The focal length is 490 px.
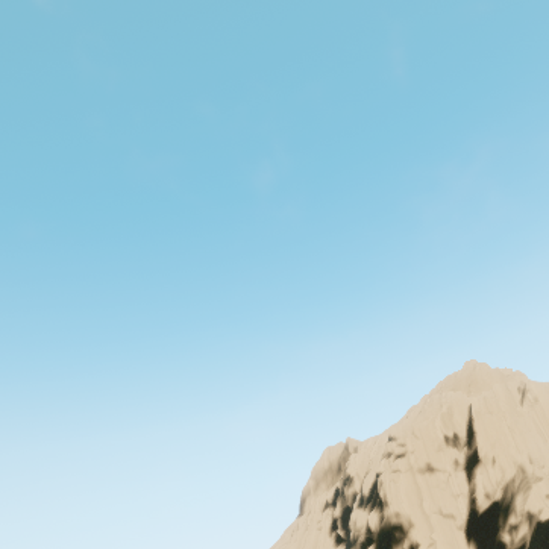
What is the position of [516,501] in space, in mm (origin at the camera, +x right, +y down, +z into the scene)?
(23660, 22240, 44819)

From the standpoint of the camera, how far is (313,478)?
69.0 meters

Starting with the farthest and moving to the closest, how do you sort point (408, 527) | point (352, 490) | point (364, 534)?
point (352, 490) → point (364, 534) → point (408, 527)

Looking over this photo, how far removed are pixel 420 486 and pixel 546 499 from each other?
46.7 ft

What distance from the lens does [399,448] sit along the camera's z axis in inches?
1842

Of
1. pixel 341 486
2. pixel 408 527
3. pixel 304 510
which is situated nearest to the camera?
pixel 408 527

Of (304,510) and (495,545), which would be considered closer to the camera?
(495,545)

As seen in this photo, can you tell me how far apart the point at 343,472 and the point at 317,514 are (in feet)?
25.0

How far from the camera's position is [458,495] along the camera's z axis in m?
44.6

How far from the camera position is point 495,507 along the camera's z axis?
43.3 meters

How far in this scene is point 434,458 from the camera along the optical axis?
147 ft

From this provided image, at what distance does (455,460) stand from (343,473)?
17.7 meters

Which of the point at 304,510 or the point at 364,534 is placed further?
the point at 304,510

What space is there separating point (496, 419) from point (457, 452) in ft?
17.1

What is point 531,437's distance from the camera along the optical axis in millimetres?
48654

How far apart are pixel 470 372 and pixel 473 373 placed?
0.73m

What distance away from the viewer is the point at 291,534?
215 feet

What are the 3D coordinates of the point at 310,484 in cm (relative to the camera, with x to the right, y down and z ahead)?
(546, 3084, 6888)

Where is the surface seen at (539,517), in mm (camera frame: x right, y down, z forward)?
(26601, 24536, 45881)

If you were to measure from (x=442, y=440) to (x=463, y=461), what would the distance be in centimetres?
348

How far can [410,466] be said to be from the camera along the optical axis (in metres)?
45.0

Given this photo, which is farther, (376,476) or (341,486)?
(341,486)

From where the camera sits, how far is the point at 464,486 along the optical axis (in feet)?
147
